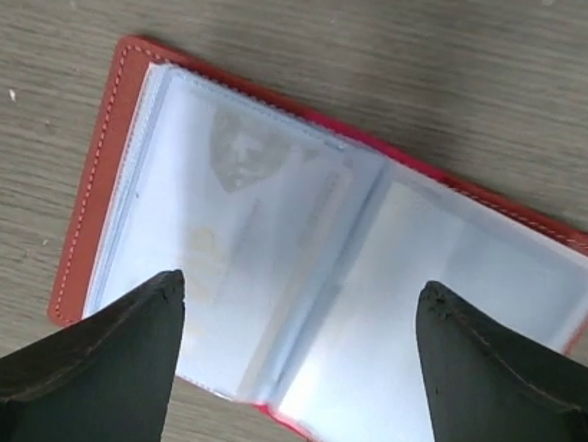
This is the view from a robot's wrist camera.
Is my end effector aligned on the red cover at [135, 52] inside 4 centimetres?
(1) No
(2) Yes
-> (1) No
